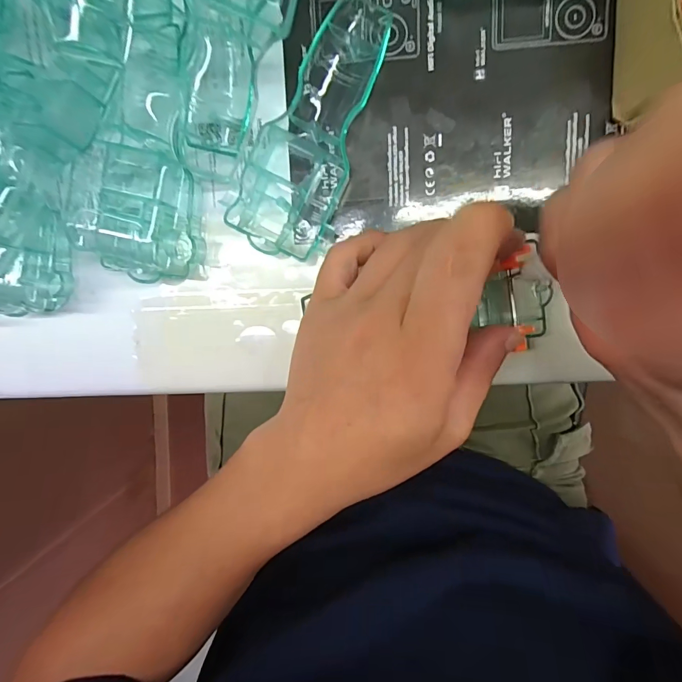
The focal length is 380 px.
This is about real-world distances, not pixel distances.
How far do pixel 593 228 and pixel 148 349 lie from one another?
0.741ft

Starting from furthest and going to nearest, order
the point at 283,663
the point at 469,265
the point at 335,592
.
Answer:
the point at 335,592 → the point at 283,663 → the point at 469,265

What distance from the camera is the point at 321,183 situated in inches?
8.11

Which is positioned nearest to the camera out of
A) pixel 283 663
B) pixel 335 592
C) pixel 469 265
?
pixel 469 265

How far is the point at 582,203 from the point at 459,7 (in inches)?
5.37

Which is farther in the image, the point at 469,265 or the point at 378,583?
the point at 378,583

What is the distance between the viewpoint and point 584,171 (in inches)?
4.95

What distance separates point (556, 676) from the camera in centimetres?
20.4

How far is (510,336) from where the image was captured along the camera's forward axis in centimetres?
17.9

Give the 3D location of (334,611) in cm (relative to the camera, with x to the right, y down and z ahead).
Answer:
(-0.4, 14.8, 20.8)

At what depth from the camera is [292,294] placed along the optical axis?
0.716 ft

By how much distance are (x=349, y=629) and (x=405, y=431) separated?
13.7cm

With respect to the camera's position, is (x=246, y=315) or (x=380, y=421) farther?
(x=246, y=315)

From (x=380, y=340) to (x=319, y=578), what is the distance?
15.2cm

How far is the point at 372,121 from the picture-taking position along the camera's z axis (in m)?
0.201

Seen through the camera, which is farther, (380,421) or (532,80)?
(532,80)

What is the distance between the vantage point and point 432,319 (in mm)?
134

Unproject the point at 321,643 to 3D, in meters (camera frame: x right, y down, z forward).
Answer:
(-0.010, 0.157, 0.197)

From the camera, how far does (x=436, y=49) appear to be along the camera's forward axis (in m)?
0.194

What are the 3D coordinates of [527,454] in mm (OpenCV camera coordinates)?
(156, 95, 318)

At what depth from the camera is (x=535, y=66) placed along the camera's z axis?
191 millimetres

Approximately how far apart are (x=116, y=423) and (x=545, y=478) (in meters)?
0.536

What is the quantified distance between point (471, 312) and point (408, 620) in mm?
190
